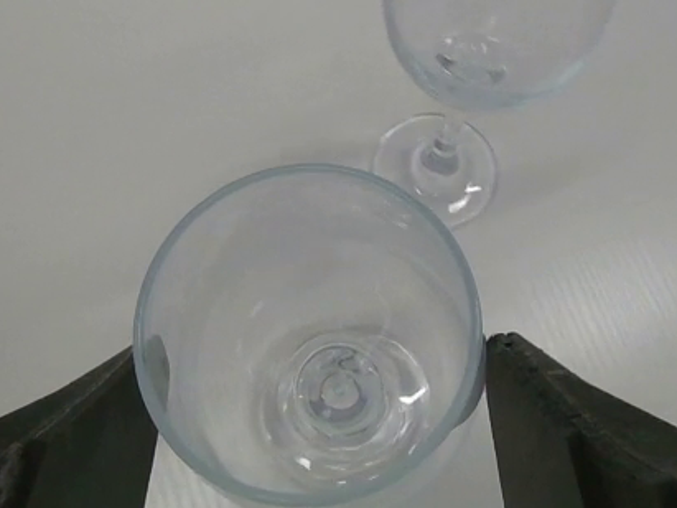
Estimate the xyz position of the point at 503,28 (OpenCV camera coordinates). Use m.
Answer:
(0.051, -0.069, 0.198)

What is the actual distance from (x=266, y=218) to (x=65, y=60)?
11.41 inches

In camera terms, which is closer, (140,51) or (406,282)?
(406,282)

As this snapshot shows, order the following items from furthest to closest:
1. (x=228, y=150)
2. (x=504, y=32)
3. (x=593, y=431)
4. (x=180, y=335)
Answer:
1. (x=228, y=150)
2. (x=504, y=32)
3. (x=180, y=335)
4. (x=593, y=431)

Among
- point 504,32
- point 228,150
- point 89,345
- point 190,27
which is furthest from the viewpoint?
point 190,27

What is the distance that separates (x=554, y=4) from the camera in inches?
7.41

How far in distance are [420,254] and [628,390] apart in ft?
0.73

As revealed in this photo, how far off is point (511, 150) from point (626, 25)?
11.8cm

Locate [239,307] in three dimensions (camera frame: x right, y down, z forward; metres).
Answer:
(-0.024, 0.013, 0.155)

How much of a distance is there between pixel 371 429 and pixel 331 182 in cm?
6.4

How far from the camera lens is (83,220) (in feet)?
1.14

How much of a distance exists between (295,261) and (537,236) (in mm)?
224

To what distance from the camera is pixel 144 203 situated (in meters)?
0.35

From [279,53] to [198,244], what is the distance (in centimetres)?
26.6

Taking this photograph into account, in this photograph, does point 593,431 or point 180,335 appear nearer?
point 593,431

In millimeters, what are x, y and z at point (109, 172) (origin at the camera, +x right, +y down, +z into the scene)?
(-124, -44, 355)

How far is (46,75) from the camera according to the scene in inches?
14.75

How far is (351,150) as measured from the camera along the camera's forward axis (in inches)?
14.19

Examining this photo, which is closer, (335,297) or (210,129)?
(335,297)

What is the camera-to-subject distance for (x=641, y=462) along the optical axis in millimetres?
75

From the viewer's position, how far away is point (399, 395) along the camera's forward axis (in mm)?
164

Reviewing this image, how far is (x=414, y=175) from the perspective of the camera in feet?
1.16

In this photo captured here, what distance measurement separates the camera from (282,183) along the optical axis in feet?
0.46
